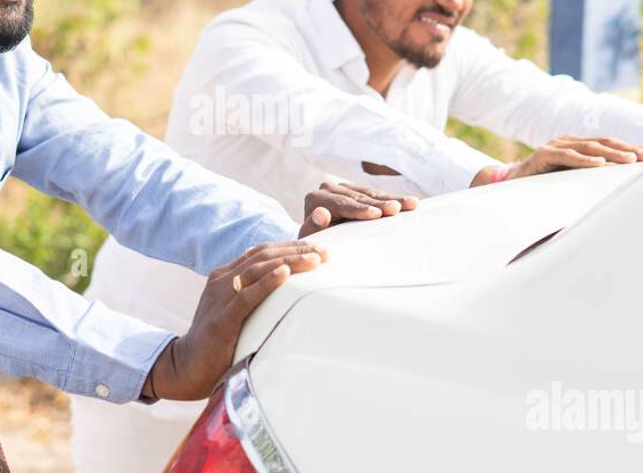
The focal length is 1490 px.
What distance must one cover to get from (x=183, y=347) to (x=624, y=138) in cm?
154

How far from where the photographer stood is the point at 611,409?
1472 mm

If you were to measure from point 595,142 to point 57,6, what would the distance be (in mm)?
5245

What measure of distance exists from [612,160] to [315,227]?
22.6 inches

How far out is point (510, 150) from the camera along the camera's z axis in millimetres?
5727

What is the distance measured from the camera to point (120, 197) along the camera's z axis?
2.61 meters

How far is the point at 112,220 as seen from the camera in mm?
2635

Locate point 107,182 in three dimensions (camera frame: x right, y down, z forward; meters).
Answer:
(-0.38, -0.10, 2.62)

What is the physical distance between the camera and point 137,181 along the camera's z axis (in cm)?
261

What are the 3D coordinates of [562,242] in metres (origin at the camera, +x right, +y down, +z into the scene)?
(0.25, 0.01, 1.57)

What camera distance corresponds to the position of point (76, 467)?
10.2ft

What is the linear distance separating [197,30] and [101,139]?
9575mm

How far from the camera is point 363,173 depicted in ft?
9.61

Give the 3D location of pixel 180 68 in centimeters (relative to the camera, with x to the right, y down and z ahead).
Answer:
(-99, -118, 1038)

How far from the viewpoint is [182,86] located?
123 inches

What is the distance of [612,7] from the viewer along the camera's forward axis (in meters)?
5.01
